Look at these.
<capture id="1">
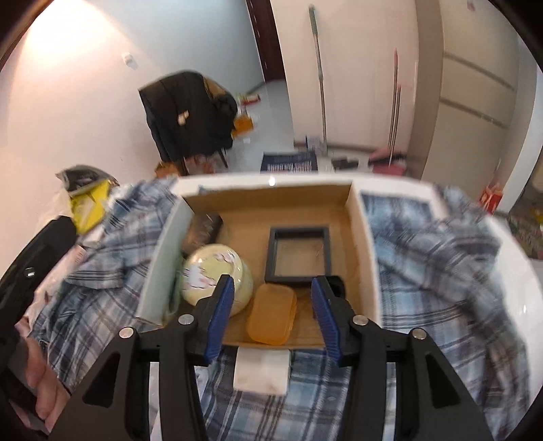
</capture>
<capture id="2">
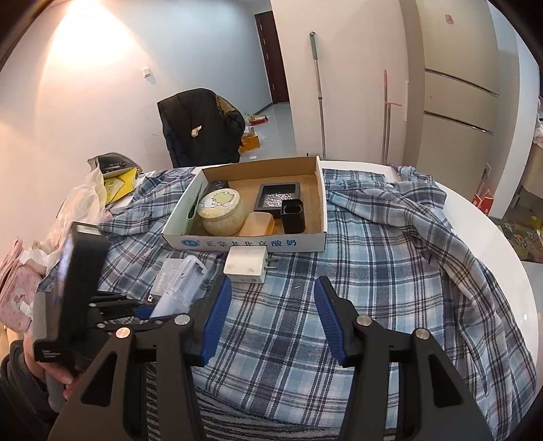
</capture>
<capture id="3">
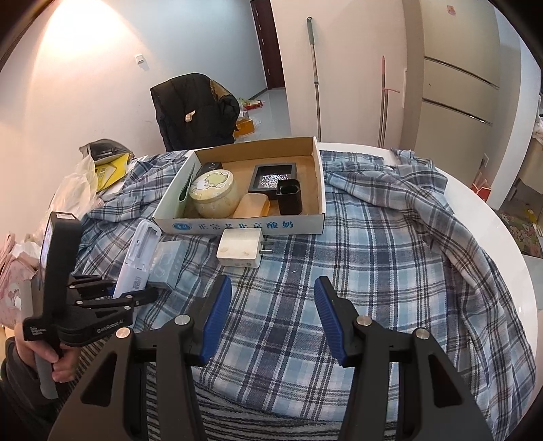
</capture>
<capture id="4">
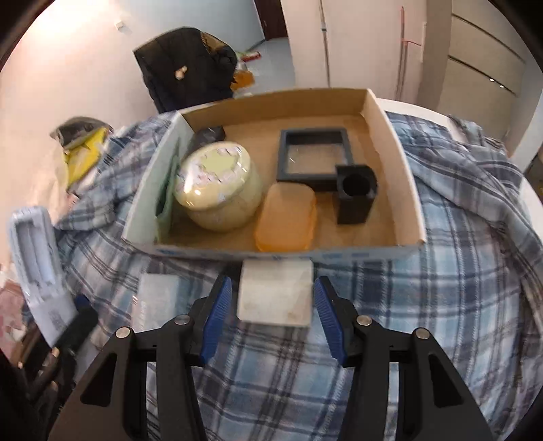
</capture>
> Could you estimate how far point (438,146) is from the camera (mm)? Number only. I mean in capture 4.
164
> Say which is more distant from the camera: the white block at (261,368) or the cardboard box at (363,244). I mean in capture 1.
cardboard box
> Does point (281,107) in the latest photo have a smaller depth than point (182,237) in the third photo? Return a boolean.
True
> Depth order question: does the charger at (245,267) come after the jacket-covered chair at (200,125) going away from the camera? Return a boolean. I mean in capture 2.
False
